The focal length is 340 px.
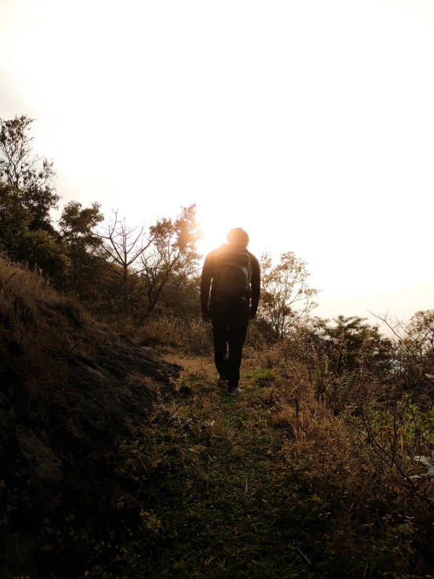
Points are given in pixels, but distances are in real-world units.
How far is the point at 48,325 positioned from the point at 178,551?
231cm

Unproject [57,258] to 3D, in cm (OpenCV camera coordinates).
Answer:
(-688, -133, 1459)

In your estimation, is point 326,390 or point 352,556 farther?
point 326,390

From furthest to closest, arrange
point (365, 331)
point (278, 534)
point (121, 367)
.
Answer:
point (365, 331) → point (121, 367) → point (278, 534)

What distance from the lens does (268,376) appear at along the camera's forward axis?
5.49 metres

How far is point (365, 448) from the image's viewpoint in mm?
2723

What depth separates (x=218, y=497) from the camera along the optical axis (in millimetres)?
2447

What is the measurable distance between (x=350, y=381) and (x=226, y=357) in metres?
1.91

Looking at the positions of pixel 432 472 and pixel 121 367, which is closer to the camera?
pixel 432 472

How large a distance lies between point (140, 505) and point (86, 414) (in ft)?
2.54

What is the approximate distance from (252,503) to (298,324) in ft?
16.9

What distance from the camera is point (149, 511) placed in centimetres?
218

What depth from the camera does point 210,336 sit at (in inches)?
375

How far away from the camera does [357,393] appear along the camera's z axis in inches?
169

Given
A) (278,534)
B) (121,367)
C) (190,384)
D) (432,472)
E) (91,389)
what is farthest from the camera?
(190,384)

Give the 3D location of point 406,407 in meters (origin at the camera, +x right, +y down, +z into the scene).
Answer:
(1.91, 1.19, 3.41)

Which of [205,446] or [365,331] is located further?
[365,331]

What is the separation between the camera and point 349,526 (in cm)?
201

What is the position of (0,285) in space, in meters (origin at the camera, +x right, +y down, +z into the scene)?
(-2.16, -0.04, 3.38)

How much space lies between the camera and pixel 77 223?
18.8 meters

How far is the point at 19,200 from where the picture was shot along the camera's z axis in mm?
15367

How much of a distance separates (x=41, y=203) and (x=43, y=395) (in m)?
20.4

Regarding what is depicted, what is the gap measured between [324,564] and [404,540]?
475mm
